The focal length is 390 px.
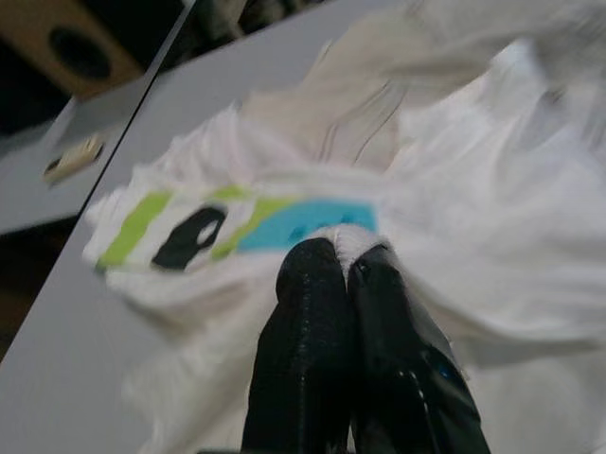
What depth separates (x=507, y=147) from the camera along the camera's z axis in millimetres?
229

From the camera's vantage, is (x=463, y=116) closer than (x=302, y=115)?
Yes

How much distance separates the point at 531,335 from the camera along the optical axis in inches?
6.62

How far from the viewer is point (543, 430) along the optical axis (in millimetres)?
170

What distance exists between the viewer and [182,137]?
0.478 meters

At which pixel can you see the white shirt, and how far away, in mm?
(284, 222), 247 mm

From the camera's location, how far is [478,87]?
0.273 meters

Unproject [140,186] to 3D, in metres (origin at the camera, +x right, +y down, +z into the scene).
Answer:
(-0.193, -0.054, 0.447)

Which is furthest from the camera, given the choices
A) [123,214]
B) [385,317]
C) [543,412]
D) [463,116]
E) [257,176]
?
[123,214]

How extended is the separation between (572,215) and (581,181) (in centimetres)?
2.4

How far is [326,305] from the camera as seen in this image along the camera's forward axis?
6.6 cm

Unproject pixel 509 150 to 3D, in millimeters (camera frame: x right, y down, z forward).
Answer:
(122, -49, 227)

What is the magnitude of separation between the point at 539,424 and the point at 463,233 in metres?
0.097

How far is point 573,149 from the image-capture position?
8.57 inches

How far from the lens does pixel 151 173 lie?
456mm

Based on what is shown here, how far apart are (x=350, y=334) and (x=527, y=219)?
0.600 feet

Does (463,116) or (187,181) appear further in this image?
(187,181)

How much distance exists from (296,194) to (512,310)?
15.9cm
